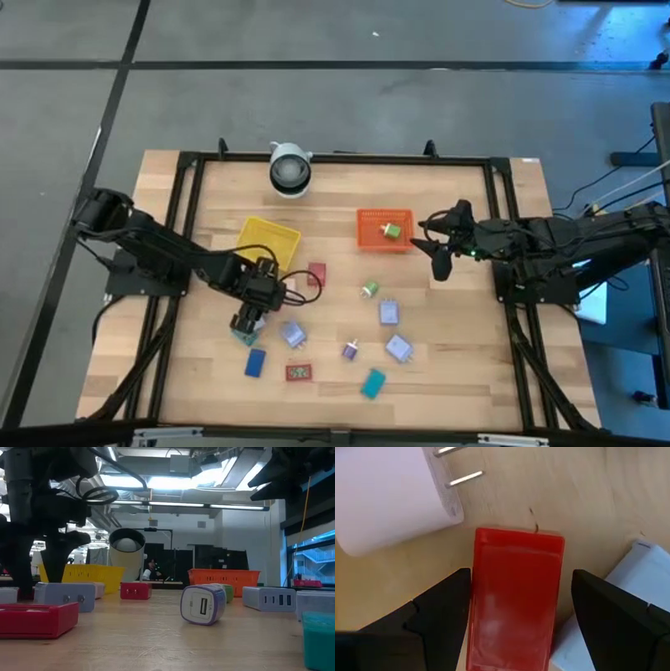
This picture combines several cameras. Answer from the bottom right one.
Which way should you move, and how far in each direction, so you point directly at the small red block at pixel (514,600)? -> The lateral and vertical move bringing the gripper in line with the small red block at pixel (514,600) is 3 mm left and 7 mm down.
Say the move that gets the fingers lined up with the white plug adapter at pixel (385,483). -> Relative to where the gripper currently aims, the white plug adapter at pixel (385,483) lies 50 mm left and 40 mm up.
